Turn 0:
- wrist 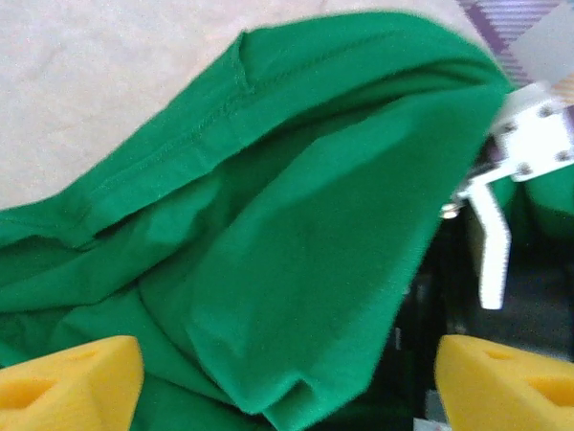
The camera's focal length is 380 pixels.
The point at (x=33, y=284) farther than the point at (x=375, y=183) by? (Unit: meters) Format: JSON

{"result_m": 0.080}

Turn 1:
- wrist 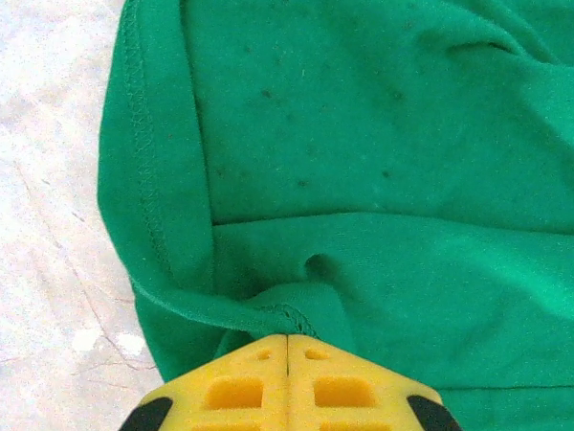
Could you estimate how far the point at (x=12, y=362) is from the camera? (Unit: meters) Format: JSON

{"result_m": 0.136}

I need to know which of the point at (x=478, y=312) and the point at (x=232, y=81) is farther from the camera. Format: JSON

{"result": "point at (x=478, y=312)"}

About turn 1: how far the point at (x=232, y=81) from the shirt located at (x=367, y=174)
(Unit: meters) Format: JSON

{"result_m": 0.057}

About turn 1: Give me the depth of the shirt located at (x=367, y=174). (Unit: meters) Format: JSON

{"result_m": 0.136}

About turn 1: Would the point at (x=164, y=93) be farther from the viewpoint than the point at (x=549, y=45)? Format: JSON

{"result": false}

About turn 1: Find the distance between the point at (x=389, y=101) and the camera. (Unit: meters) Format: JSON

{"result_m": 0.132}

